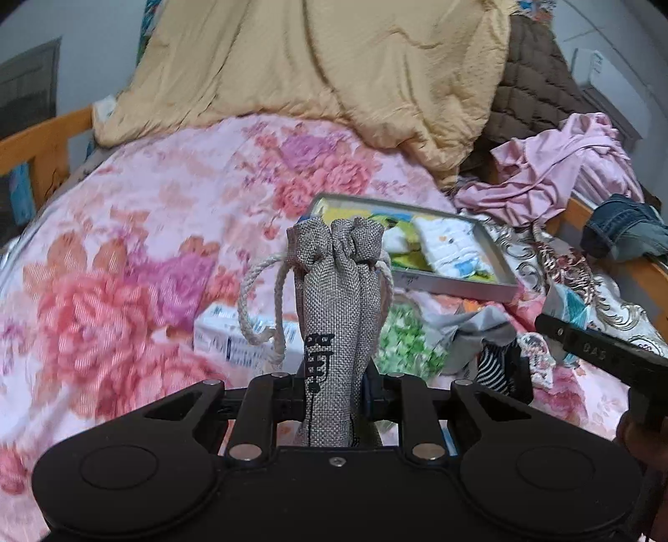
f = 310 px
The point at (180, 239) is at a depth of 0.392 meters.
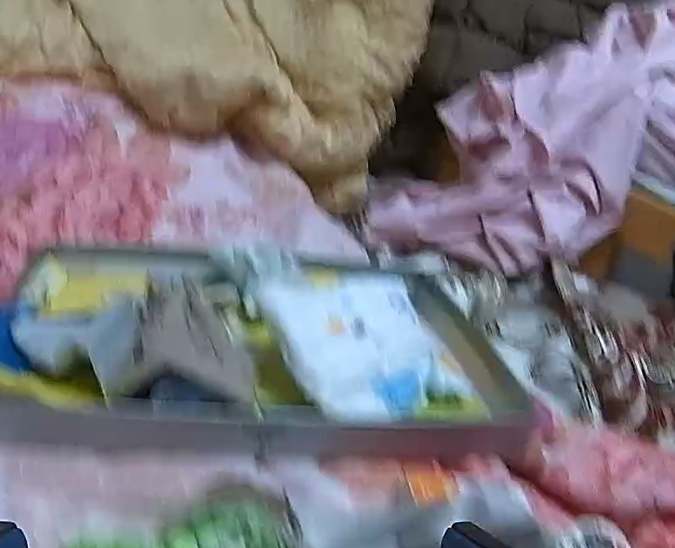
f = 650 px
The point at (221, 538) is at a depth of 0.255 meters.
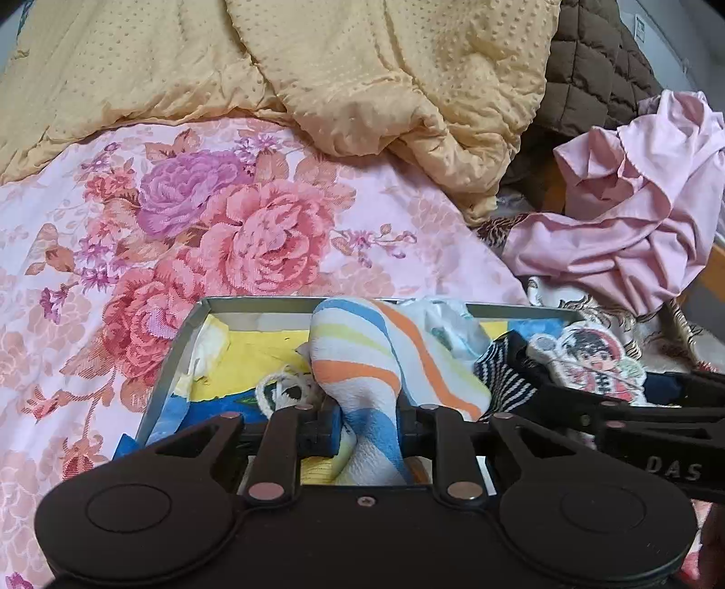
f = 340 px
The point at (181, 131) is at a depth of 0.342 meters.
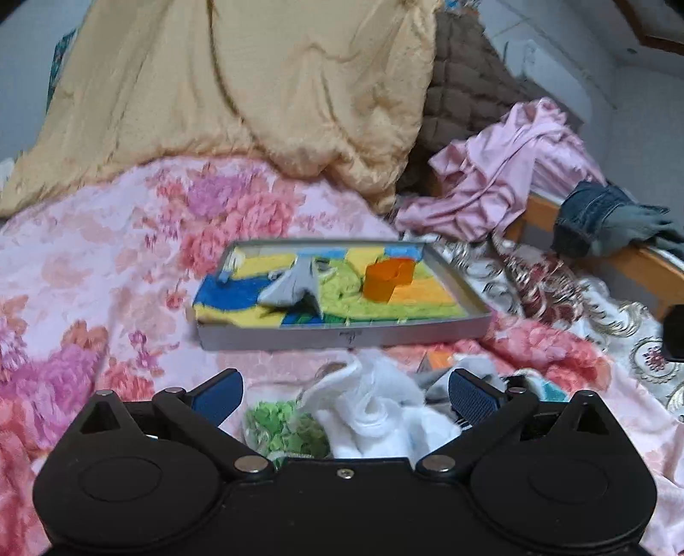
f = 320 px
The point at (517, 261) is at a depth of 0.459 meters.
